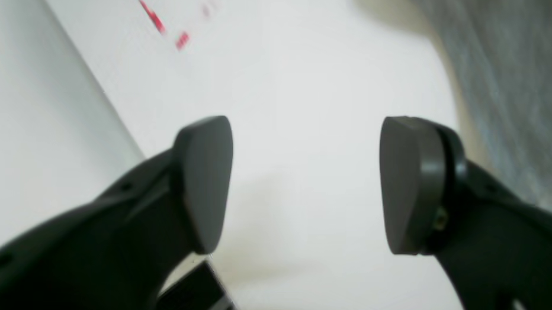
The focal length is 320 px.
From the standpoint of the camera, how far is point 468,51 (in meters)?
0.187

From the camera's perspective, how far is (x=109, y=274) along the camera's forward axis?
7.0 cm

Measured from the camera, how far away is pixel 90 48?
42.6 cm

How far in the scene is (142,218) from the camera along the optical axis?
0.255ft

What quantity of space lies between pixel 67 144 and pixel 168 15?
1.083 feet

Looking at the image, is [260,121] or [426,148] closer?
[426,148]

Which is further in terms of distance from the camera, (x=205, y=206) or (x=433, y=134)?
(x=205, y=206)

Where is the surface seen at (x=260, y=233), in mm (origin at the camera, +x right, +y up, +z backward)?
(-15, -85, -354)

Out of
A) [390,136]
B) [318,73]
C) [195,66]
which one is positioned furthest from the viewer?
[195,66]

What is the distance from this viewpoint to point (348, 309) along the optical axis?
1.046 ft

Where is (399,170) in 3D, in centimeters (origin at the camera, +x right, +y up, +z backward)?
(3.6, -0.4, -8.9)

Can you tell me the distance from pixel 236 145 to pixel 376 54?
0.559ft

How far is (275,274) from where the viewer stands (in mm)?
362

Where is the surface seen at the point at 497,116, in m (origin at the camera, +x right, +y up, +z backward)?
(0.140, 0.024, -0.188)

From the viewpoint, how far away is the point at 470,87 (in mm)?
192

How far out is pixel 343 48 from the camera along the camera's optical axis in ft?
0.774

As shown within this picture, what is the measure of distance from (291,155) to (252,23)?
0.119m

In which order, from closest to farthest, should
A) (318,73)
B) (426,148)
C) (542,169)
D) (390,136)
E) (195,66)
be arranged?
(426,148), (390,136), (542,169), (318,73), (195,66)

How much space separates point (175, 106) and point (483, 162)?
0.304m

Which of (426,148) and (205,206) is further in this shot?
(205,206)

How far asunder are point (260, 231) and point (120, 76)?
0.250m

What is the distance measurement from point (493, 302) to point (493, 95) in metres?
0.164

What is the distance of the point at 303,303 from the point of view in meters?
0.351
